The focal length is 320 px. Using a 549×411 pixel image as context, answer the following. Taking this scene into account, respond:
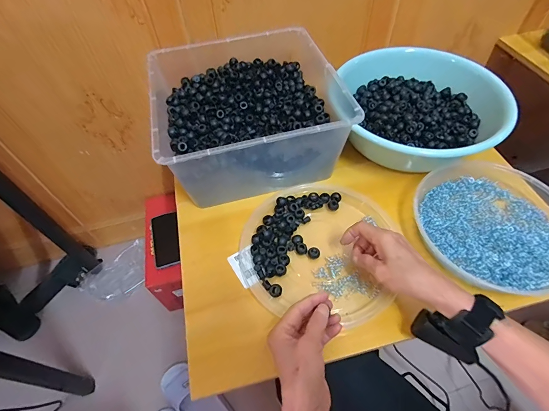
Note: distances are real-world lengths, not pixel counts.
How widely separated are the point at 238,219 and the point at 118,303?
62.9 centimetres

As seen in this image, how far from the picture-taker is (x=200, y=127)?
512 millimetres

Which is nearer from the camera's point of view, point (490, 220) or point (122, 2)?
point (490, 220)

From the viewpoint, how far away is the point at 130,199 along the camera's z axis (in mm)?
916

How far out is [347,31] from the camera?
0.71 meters

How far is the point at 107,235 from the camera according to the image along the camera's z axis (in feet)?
3.37

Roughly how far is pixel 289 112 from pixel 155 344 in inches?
30.41

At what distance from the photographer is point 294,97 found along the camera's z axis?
23.50 inches

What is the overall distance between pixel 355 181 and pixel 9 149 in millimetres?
749

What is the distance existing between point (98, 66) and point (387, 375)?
72.6 centimetres

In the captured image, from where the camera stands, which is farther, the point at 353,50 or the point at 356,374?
the point at 353,50

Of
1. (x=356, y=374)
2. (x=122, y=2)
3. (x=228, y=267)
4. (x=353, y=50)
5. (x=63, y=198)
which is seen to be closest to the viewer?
(x=356, y=374)

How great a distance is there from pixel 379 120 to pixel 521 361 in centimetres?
40.1

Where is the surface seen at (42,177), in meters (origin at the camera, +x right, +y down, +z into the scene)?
(-0.575, -0.070, 0.784)

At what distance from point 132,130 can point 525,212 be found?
0.80 m

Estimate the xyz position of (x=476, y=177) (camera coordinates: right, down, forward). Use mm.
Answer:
(348, -49, 545)

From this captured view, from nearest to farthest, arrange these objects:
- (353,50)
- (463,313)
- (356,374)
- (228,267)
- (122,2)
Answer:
(463,313) < (356,374) < (228,267) < (122,2) < (353,50)

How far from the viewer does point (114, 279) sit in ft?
3.16

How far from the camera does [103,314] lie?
88.8cm

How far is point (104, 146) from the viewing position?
75.9 centimetres

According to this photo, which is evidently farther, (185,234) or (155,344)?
(155,344)

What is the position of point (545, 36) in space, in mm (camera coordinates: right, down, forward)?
(651, -408, 760)

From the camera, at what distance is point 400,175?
0.56 m
